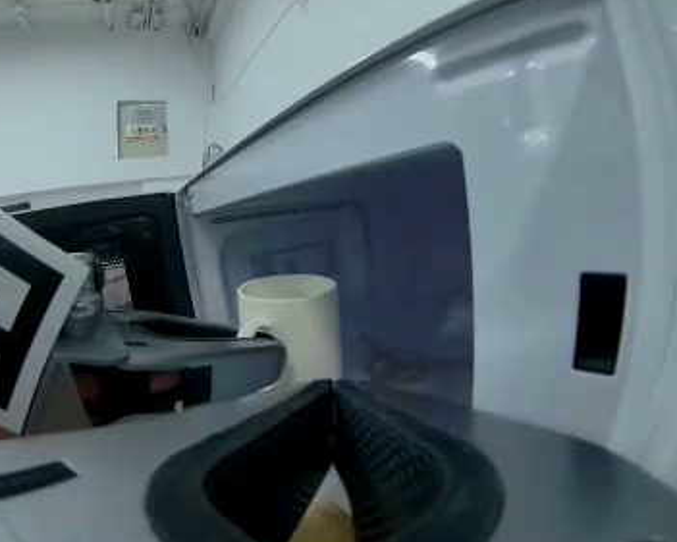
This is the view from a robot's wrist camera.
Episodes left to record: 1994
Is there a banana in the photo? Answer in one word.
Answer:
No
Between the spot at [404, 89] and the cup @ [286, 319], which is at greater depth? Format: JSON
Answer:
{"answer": "cup @ [286, 319]"}
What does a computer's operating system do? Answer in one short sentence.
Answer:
It manages the computer's hardware and lets other programs run.
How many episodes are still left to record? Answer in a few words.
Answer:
1994 episodes
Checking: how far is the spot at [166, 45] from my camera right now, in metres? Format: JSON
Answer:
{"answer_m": 2.057}
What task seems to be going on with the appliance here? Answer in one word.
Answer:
Loading
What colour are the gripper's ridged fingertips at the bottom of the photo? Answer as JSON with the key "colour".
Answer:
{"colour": "black"}
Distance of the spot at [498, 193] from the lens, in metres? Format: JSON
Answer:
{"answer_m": 0.061}
